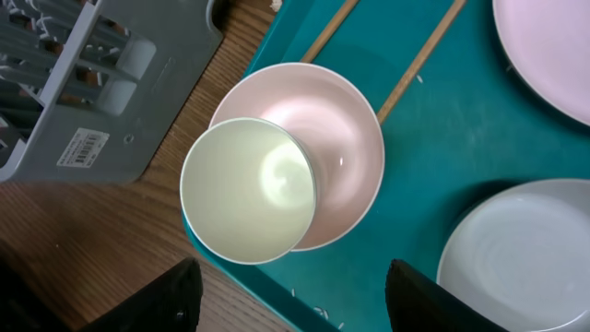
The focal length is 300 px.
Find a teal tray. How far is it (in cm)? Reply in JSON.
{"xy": [477, 138], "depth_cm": 20.2}
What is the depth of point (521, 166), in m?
0.195
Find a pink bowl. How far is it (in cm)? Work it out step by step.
Position in the image: (296, 95)
Edges: (260, 70), (360, 219)
Span in pixels = √((360 − 260)² + (219 − 70)²) = 179 px
Real span ≈ 11.3 cm
Distance from the camera = focal length × real span ÷ span in pixels = 300 × 11.3 ÷ 179 = 18.9 cm
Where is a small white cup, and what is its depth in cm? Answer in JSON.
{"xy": [226, 167], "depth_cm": 18.5}
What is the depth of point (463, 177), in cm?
20.5
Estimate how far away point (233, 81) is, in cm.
25.6
